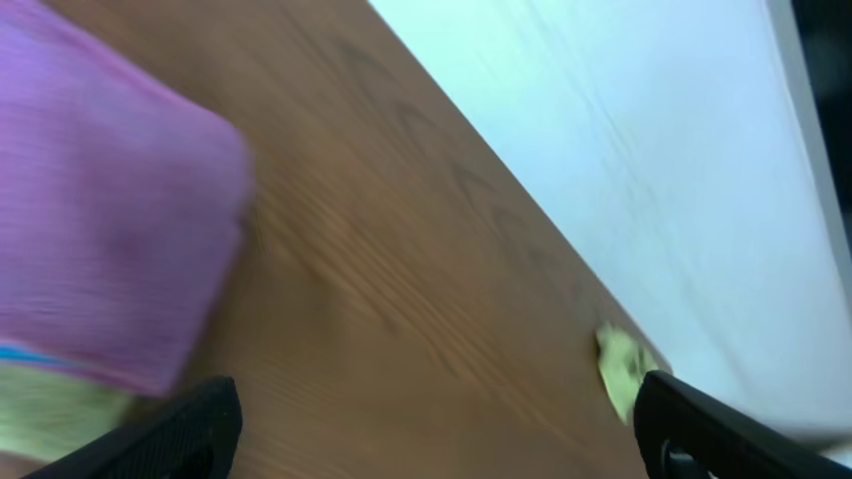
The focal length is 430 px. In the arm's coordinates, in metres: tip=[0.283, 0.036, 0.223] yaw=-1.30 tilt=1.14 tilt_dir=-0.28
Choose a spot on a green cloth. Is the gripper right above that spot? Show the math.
Green cloth: at (60, 410)
Where the gripper would land: (122, 412)
Offset right in the picture ≈ -0.025 m
Offset up in the picture ≈ 0.000 m
Picture right, in the arm's axes = (cos(yaw), sin(yaw)) = (cos(-1.30), sin(-1.30)) = (0.267, -0.964)
Picture up, in the arm's axes = (-sin(yaw), cos(yaw)) = (0.964, 0.267)
Move = offset right × picture right + offset up × picture up = -0.025 × (0.267, -0.964) + 0.000 × (0.964, 0.267) = (-0.007, 0.024) m
New position = tip + move = (0.283, 0.036) + (-0.007, 0.024) = (0.276, 0.060) m
Distance to move = √((-0.007)² + 0.024²) = 0.025 m
Lined up (within 0.02 m)? 0.025 ≥ 0.02, so no
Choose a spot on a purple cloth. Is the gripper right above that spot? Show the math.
Purple cloth: at (125, 174)
Where the gripper would land: (122, 412)
Offset right in the picture ≈ -0.044 m
Offset up in the picture ≈ 0.088 m
Picture right, in the arm's axes = (cos(yaw), sin(yaw)) = (cos(-1.30), sin(-1.30)) = (0.267, -0.964)
Picture up, in the arm's axes = (-sin(yaw), cos(yaw)) = (0.964, 0.267)
Move = offset right × picture right + offset up × picture up = -0.044 × (0.267, -0.964) + 0.088 × (0.964, 0.267) = (0.073, 0.066) m
New position = tip + move = (0.283, 0.036) + (0.073, 0.066) = (0.356, 0.102) m
Distance to move = √(0.073² + 0.066²) = 0.098 m
Lined up (within 0.02 m)? 0.098 ≥ 0.02, so no
